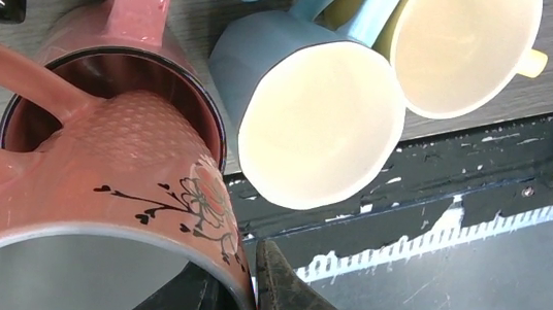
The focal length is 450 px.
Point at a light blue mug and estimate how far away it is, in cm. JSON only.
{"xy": [311, 92], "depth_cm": 19.5}
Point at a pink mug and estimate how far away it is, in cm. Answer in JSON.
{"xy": [107, 212], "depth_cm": 10.0}
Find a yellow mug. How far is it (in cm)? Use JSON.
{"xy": [459, 34], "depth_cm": 21.7}
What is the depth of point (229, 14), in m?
0.273
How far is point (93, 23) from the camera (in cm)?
18.5
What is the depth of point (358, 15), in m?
0.191
